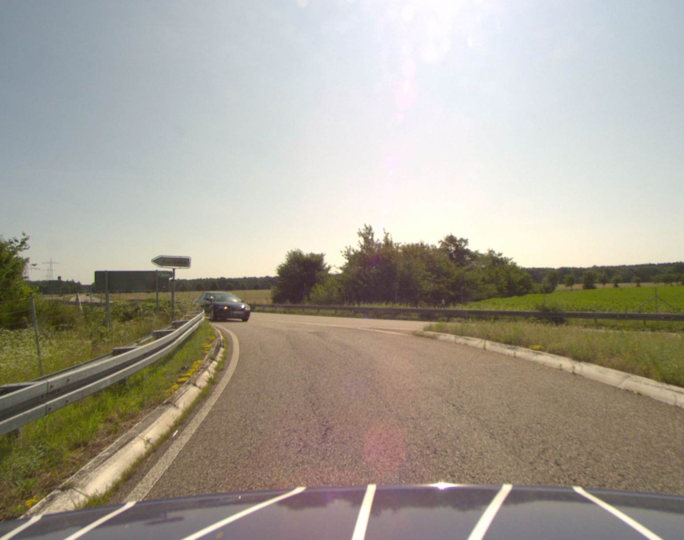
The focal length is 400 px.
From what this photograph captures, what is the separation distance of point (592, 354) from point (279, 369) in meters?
5.67

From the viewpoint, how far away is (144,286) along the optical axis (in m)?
16.3

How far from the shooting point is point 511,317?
21356 mm

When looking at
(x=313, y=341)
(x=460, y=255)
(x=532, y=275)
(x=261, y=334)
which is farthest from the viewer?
(x=532, y=275)

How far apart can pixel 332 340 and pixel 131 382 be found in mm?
6933

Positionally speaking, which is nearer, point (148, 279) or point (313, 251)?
point (148, 279)

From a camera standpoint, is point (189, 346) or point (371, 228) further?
point (371, 228)

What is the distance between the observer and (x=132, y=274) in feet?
55.0

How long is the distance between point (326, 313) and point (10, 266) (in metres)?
18.3

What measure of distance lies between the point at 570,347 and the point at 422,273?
3134 cm

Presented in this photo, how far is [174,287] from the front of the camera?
14.9 metres

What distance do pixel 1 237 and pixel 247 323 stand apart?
10939 mm

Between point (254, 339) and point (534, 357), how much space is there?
8.30 metres

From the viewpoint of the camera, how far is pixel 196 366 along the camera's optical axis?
7.58 meters

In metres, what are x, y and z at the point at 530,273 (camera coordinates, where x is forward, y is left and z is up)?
(62.55, -30.68, -0.63)

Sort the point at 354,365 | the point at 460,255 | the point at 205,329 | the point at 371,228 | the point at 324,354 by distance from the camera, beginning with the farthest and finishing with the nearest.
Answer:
the point at 460,255
the point at 371,228
the point at 205,329
the point at 324,354
the point at 354,365

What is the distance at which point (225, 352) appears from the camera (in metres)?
9.69

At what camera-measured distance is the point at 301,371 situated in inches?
301

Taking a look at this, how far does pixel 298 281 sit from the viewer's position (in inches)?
1880

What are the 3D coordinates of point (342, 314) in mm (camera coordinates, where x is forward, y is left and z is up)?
(29524, -212, -3306)

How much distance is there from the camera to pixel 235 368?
827 centimetres

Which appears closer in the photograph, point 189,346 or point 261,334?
point 189,346

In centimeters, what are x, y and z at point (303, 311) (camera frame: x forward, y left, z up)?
(3317, 295, -346)
